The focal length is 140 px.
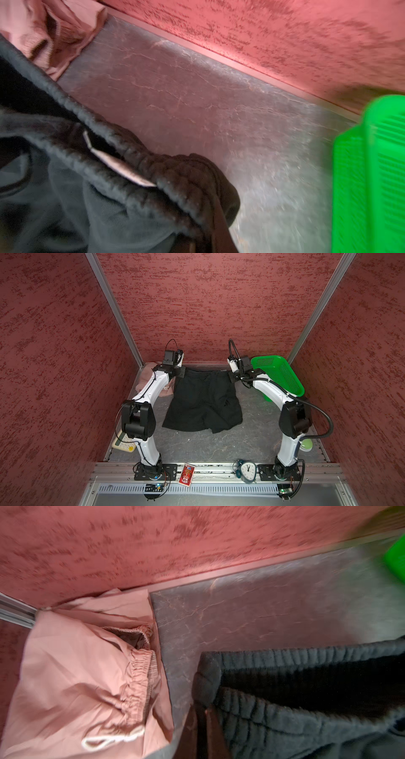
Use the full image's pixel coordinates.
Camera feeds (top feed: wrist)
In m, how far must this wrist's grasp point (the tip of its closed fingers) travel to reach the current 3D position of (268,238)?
0.225

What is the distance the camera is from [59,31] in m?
0.298

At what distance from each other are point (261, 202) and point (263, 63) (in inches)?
10.94

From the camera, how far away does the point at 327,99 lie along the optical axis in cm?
32.1

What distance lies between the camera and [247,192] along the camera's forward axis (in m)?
0.258

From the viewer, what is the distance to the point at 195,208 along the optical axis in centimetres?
7.1

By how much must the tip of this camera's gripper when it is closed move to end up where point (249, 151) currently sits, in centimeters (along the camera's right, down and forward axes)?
(9.8, 0.3, 18.6)

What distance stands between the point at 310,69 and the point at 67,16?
559 millimetres

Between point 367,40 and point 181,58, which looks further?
point 181,58

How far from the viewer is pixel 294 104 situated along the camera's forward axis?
1.031 ft

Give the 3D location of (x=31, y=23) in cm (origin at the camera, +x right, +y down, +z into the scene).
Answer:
(-32.9, -18.1, 27.7)

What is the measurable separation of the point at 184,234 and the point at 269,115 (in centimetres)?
29.4

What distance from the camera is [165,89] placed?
0.316 metres

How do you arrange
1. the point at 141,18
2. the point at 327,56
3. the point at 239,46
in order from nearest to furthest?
the point at 327,56, the point at 239,46, the point at 141,18

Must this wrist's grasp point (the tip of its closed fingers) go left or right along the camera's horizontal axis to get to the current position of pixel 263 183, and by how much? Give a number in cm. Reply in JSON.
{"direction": "right", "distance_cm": 11.9}

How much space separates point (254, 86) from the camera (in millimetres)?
326

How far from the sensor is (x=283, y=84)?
33.1cm

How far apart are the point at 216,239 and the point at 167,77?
1.027 ft

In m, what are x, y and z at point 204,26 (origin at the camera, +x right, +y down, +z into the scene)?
(0.011, -0.205, 0.323)

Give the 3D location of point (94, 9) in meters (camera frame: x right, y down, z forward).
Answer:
(-0.256, -0.258, 0.345)

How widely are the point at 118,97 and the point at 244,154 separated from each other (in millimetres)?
284

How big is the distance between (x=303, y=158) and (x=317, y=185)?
51 mm

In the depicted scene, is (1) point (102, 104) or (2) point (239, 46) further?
(2) point (239, 46)

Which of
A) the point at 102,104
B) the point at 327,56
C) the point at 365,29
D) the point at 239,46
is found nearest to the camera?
the point at 365,29

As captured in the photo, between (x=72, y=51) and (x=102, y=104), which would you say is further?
(x=72, y=51)

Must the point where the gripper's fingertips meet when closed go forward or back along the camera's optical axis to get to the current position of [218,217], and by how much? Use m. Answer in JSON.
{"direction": "back", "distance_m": 0.022}

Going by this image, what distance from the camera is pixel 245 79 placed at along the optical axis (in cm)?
33.1
